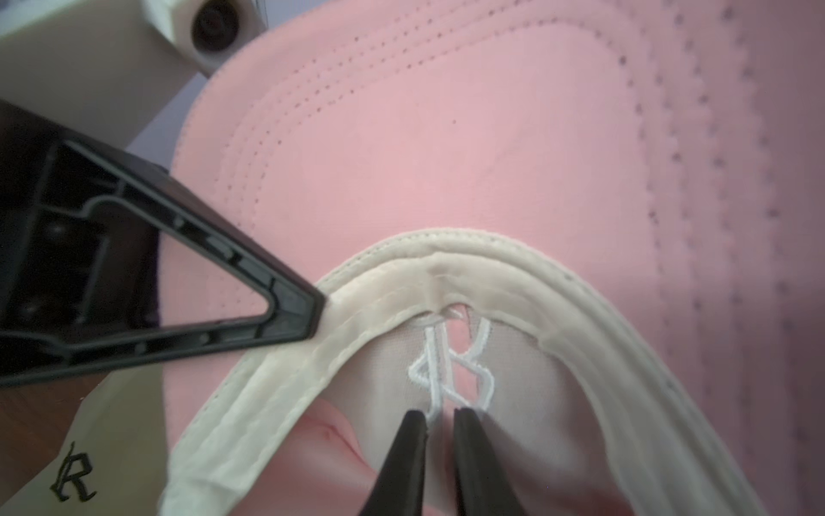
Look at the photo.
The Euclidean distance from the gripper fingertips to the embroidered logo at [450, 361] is 1 inch.
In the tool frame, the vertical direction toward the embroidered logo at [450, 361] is up.
